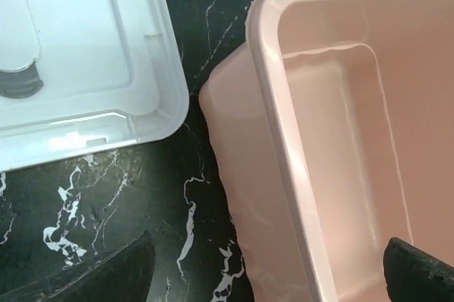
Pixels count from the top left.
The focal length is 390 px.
<question>To back off from the white lid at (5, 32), should the gripper head left or right in the camera's view?</question>
<answer>Right</answer>
<question>Fill the blank with right or left so the sentence is correct for the camera view: 'The gripper is not to the ___ of the white lid.'</question>
<answer>Left</answer>
<question>Which border of the image, right or left, is nearer to the pink tub at (351, 103)?</question>
<answer>Right</answer>
